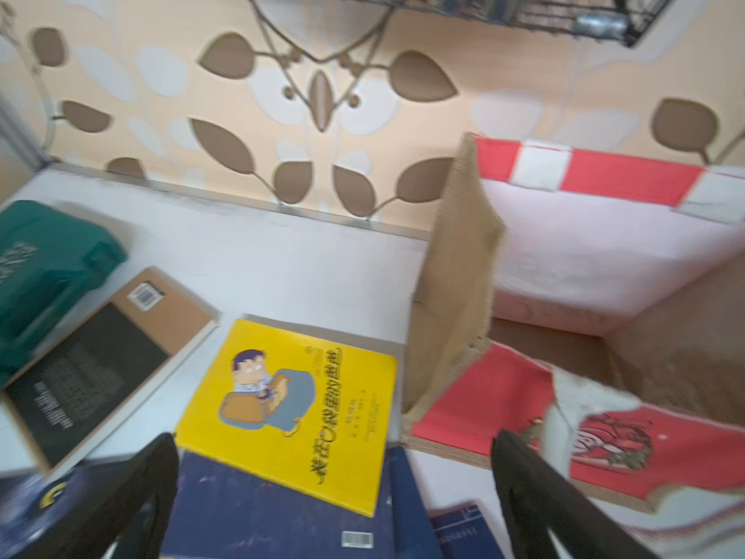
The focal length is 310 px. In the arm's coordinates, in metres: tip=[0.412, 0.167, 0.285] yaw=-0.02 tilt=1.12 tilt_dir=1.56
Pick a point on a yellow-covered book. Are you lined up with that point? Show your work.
Yellow-covered book: pixel (290, 404)
Where the gripper would land if it went straight down: (332, 507)
Offset right in the picture ≈ -0.045 m
Offset up in the picture ≈ 0.086 m
Picture right, in the arm's axes = (cos(yaw), sin(yaw)) = (cos(-0.02), sin(-0.02)) = (1.000, -0.020)
Picture up, in the arm's axes = (-sin(yaw), cos(yaw)) = (0.020, 1.000)
Move = offset right · picture right + offset up · picture up = -0.045 · (1.000, -0.020) + 0.086 · (0.020, 1.000) = (-0.043, 0.087) m
Target = tip + move = (0.412, 0.167) + (-0.043, 0.087) = (0.369, 0.254) m
Distance to move = √((-0.043)² + 0.087²) = 0.097 m
Lined up (within 0.02 m)? 0.097 ≥ 0.02, so no
